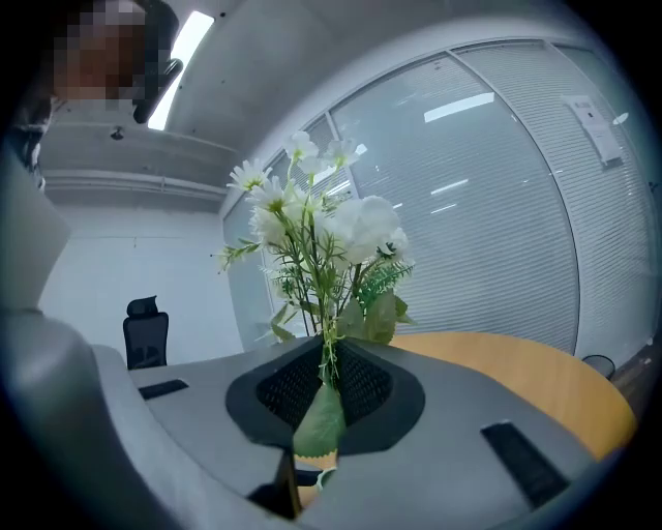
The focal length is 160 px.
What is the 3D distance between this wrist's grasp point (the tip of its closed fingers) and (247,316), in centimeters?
208.0

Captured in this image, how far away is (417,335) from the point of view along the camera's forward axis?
1.986 feet

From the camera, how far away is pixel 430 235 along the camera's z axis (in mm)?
681

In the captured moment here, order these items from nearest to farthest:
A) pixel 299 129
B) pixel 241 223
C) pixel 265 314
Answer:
1. pixel 299 129
2. pixel 265 314
3. pixel 241 223

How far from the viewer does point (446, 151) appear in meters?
0.589

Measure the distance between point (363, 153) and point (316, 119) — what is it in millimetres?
627

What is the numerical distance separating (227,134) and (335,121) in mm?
1628

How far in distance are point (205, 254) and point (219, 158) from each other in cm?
147.4

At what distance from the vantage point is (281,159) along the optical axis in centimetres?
131.4

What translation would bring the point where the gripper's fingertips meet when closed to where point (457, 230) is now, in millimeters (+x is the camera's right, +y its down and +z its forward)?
(594, -193, 499)

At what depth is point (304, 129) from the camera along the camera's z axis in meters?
1.102

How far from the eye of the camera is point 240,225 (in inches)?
70.72

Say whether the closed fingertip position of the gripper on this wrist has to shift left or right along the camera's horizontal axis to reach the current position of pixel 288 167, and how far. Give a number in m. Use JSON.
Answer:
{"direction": "left", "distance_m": 0.388}

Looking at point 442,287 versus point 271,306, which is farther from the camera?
point 271,306

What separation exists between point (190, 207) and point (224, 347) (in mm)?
2194

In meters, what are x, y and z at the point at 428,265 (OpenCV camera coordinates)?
(0.475, 0.026, 0.692)

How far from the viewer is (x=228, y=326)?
1.920 meters

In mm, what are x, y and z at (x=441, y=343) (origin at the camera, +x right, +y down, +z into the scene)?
(411, 312, 475)

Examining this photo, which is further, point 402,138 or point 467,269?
point 402,138

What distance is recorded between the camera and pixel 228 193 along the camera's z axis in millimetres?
2039

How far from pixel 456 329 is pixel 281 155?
1.883 metres

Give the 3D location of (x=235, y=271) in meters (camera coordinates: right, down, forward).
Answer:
(-1.309, 0.156, 1.917)

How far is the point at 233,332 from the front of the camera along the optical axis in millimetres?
1943

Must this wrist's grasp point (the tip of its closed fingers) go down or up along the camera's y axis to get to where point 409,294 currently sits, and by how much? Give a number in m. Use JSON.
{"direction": "down", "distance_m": 0.125}

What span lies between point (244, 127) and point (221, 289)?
225.3 cm

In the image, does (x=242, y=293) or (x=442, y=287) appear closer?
(x=442, y=287)

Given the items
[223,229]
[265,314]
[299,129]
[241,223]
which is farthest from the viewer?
[223,229]
